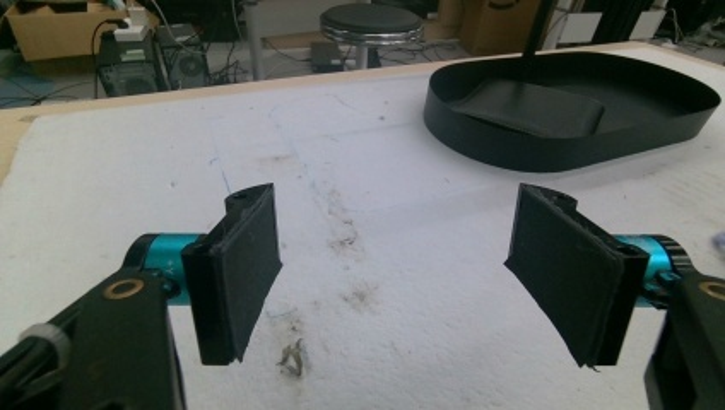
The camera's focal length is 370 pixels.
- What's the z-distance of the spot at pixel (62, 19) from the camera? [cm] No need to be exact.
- roughly 169 centimeters
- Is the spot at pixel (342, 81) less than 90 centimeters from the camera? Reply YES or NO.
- YES
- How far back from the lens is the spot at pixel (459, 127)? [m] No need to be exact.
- roughly 0.29 meters
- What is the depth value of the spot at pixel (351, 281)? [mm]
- roughly 194 millimeters
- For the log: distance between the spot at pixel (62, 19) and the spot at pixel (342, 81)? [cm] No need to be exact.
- roughly 200 centimeters
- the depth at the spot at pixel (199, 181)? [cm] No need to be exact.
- roughly 25 centimeters
